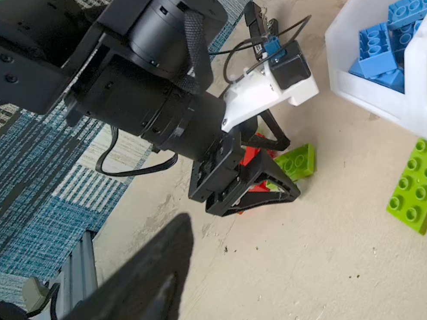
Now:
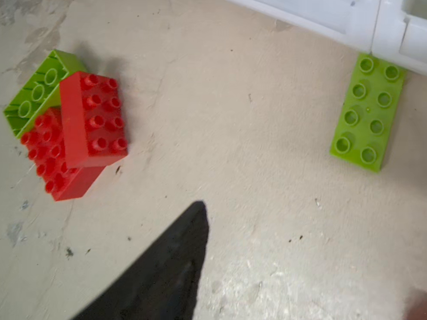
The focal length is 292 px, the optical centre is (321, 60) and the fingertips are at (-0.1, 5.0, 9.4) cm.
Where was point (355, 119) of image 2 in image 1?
[406, 186]
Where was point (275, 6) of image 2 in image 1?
[363, 100]
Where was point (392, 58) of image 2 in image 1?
out of view
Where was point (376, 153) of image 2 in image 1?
[417, 214]
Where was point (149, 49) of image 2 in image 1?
[294, 127]
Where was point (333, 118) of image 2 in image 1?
[394, 185]
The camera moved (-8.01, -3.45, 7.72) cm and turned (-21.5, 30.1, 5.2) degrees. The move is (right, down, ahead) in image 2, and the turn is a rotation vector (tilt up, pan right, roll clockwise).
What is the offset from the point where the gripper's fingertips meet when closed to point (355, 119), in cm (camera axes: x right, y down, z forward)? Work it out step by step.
In image 1: (406, 186)
Lens distortion: small
With the camera's turn undone = (406, 186) rotated by (21.5, -30.1, -5.2) degrees = (252, 66)
Shift in x = 252 - 355 = -103 px
Pixels from centre = 252 - 321 = -69 px
Depth = (focal length * move right - pixels from centre * move ahead) / shift = (292 * (-8.01) - (-69) * 7.72) / (-103) = (-2338.92 - (-532.68)) / (-103) = -1806.24 / (-103) = 17.5 cm
Right of the camera ≈ 2.1 cm
Down from the camera ≈ 3.4 cm
From the fingertips = (right, down, depth) - fingertips = (2.1, 3.4, 17.5) - (-0.1, 5.0, 9.4) = (2.2, -1.6, 8.1) cm
Between the fingers? no
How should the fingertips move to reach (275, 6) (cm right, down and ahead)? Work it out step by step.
In image 1: (363, 100)
Lens distortion: small
With the camera's turn undone = (363, 100) rotated by (21.5, -30.1, -5.2) degrees = (199, -12)
Shift in x = 199 - 275 = -76 px
Pixels from centre = 199 - 321 = -122 px
Depth = (focal length * move right - pixels from centre * move ahead) / shift = (292 * (-8.01) - (-122) * 7.72) / (-76) = (-2338.92 - (-941.84)) / (-76) = -1397.08 / (-76) = 18.4 cm
Right of the camera ≈ -2.9 cm
Down from the camera ≈ -3.2 cm
From the fingertips = (right, down, depth) - fingertips = (-2.9, -3.2, 18.4) - (-0.1, 5.0, 9.4) = (-2.8, -8.2, 9.0) cm
Between the fingers? no
